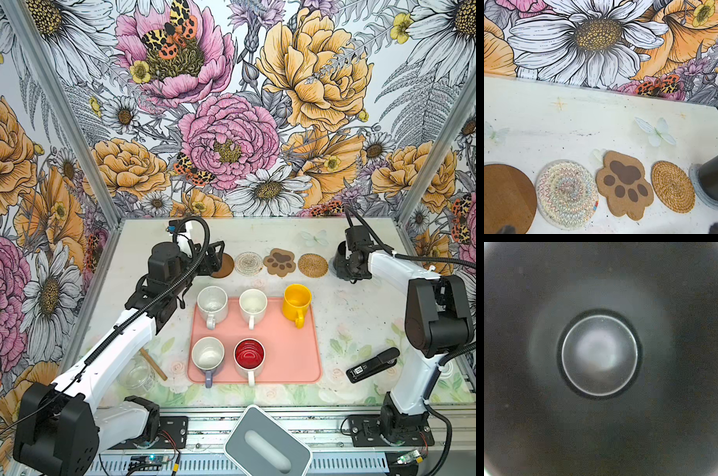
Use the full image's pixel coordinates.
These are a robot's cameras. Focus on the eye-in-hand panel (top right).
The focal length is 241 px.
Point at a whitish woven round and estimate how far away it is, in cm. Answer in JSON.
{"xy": [567, 193], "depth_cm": 38.4}
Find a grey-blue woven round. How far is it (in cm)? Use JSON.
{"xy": [700, 195], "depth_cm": 52.2}
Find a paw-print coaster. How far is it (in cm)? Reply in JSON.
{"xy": [624, 185], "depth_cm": 44.5}
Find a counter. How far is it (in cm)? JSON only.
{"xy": [539, 125], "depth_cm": 45.2}
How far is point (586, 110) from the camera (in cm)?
53.7
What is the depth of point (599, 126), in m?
0.523
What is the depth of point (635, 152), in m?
0.522
